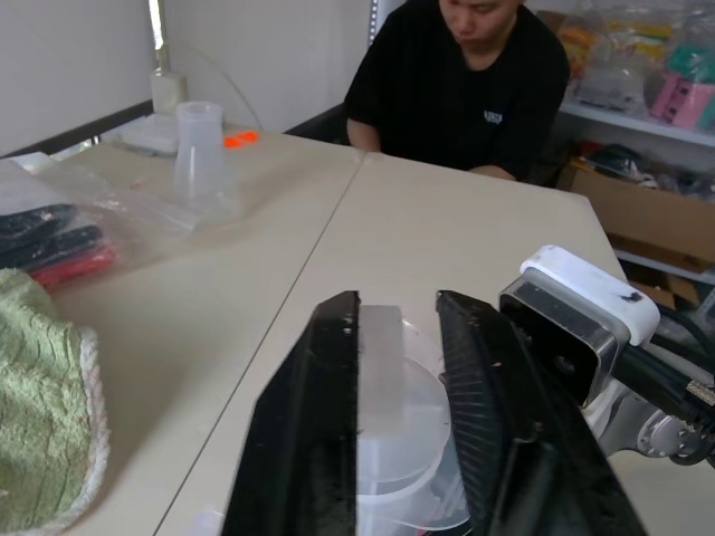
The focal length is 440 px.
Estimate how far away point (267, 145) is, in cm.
75.5
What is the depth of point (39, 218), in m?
0.378
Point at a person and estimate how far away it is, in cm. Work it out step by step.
Position in the image: (465, 78)
Opposite edges: (362, 59), (562, 99)
Span in pixels = √((562 − 362)² + (99 − 59)²) = 204 px
Real span ≈ 45.6 cm
Distance = focal length × real span ÷ span in pixels = 440 × 45.6 ÷ 204 = 98.4 cm
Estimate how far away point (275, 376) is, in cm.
7.2
